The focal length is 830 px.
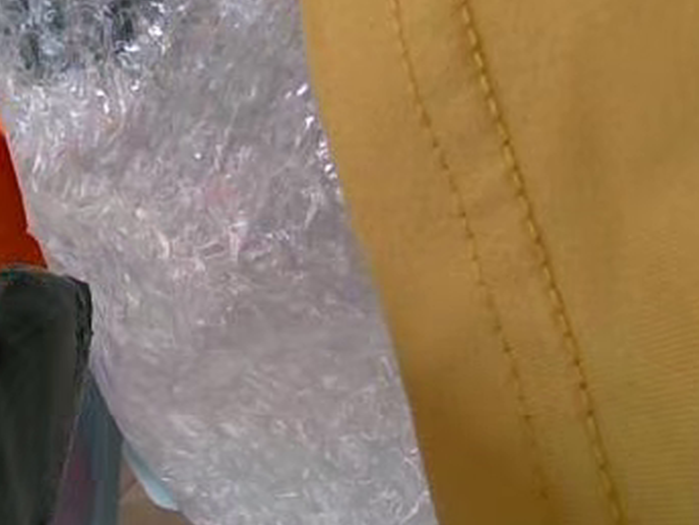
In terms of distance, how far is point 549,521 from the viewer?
8.0 cm

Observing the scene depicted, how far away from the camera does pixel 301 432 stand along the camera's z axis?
0.524 ft

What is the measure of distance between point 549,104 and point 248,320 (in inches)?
3.50

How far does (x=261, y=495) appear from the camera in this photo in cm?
18.5

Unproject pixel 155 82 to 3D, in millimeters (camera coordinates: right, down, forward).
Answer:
(-33, -30, 136)

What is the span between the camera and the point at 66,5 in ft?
0.473

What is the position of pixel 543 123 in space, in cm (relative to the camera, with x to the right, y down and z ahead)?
(1.8, -1.3, 7.6)

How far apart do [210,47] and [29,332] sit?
6.2 centimetres

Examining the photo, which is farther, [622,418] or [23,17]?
[23,17]

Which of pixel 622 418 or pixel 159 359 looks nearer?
pixel 622 418

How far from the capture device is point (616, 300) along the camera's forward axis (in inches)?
2.94

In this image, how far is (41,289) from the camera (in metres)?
0.089

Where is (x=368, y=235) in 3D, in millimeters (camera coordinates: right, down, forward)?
(2, -3, 86)

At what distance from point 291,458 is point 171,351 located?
35 mm

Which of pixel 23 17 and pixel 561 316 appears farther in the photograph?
pixel 23 17

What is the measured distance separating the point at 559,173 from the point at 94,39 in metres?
0.097

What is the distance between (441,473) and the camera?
0.085m

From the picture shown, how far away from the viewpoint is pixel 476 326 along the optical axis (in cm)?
8.2

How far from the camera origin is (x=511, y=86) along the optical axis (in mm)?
77

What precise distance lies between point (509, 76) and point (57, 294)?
2.14 inches

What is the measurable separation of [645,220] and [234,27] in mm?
71
